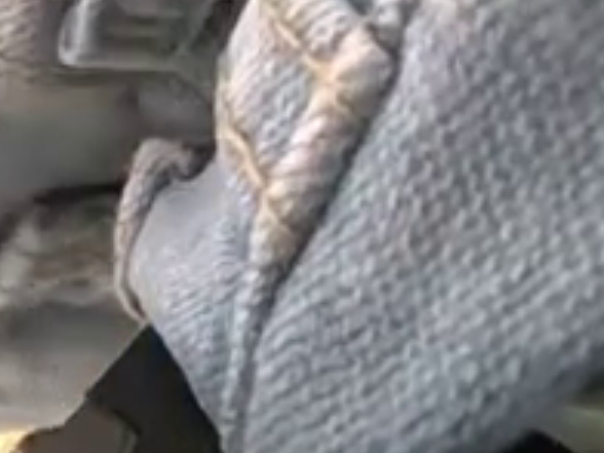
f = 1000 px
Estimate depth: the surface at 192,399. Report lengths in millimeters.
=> Estimated at 73mm.
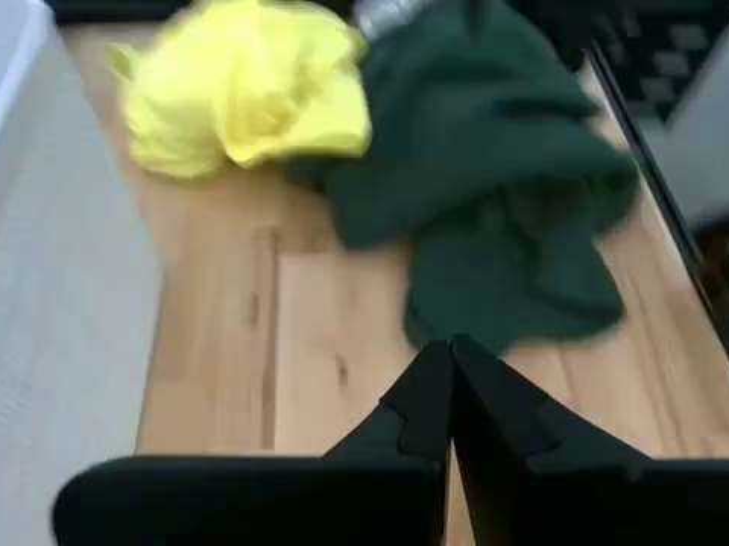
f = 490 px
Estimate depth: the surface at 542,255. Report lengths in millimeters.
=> Estimated at 401mm.
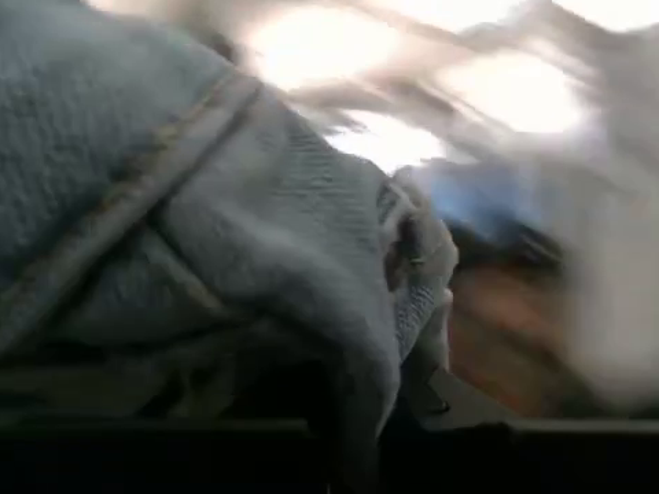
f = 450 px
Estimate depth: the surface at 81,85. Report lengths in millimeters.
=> Estimated at 67mm.
